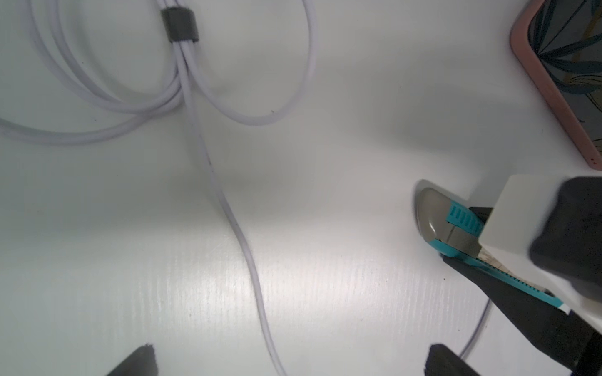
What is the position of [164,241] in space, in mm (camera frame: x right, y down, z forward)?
(-78, 29, 156)

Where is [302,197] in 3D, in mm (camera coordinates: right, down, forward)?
(1, 6, 177)

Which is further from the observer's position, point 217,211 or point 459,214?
point 459,214

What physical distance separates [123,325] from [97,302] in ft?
0.062

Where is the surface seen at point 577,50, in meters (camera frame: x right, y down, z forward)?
(0.200, -0.093, 0.214)

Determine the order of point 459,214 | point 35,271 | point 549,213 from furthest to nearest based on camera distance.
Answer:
point 459,214 > point 35,271 > point 549,213

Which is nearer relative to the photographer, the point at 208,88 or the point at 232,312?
the point at 208,88

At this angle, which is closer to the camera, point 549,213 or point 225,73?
point 549,213

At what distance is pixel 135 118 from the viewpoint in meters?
0.146

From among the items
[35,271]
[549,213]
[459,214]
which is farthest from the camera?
[459,214]

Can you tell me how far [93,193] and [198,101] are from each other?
72mm

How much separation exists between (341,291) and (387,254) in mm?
41

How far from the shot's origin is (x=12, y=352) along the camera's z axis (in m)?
0.139

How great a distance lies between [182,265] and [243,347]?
2.52 inches

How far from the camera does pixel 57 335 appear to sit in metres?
0.145

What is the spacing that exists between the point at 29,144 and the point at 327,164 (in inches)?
6.21

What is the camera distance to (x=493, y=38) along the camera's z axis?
0.670ft

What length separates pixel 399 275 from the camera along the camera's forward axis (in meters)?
0.203

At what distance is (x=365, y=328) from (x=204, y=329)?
0.364 ft

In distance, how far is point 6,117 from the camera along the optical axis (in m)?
0.130

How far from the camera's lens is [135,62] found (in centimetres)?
14.4

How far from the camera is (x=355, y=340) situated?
19.8cm

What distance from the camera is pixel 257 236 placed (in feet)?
0.561
